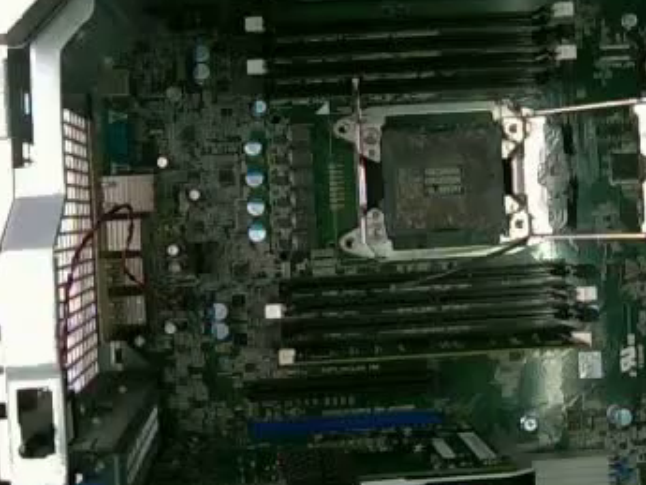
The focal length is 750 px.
The spot at pixel (553, 381) is how far from the camera? Use mm. Just the number.
377
Measure the spot at pixel (497, 77) to the spot at pixel (553, 381), straight line. Use mm. Just the number.
151
What's the camera depth reading for the spot at pixel (566, 143)? Use mm. Just the number.
372
